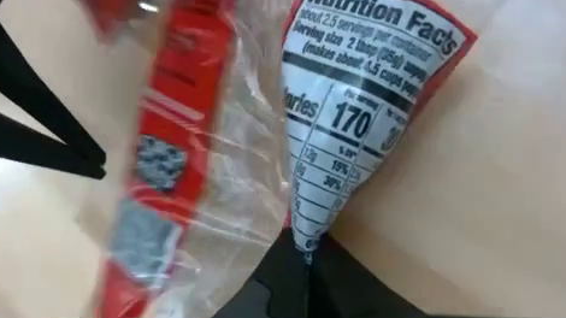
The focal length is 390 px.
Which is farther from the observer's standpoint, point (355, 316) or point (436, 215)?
point (436, 215)

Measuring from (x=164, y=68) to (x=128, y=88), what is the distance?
26mm

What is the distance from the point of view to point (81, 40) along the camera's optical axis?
0.185 m

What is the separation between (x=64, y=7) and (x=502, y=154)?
204 mm

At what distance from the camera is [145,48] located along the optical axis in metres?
0.166

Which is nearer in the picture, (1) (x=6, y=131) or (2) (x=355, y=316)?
(2) (x=355, y=316)

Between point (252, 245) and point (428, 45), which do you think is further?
point (252, 245)

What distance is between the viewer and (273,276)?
74mm

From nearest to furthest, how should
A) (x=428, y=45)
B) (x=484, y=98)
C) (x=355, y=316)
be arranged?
(x=355, y=316)
(x=428, y=45)
(x=484, y=98)

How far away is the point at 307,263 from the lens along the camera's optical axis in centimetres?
8.7

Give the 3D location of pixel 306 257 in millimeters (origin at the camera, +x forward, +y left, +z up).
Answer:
(88, -5, -22)

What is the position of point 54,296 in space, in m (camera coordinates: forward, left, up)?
(0.196, 0.123, -0.074)

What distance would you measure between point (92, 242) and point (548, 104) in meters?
0.192

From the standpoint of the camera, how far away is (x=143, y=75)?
0.166m

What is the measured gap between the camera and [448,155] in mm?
130

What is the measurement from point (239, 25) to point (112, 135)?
0.258 ft

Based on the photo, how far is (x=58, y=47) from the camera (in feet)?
0.634

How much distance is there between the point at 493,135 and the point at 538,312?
5.4cm

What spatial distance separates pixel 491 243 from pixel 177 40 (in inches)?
5.25

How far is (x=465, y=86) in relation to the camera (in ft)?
0.420

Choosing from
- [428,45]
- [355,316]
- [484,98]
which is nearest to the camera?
[355,316]

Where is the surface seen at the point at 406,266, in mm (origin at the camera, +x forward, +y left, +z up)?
(135, -42, -37)

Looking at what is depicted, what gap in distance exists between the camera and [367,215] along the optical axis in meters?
0.141
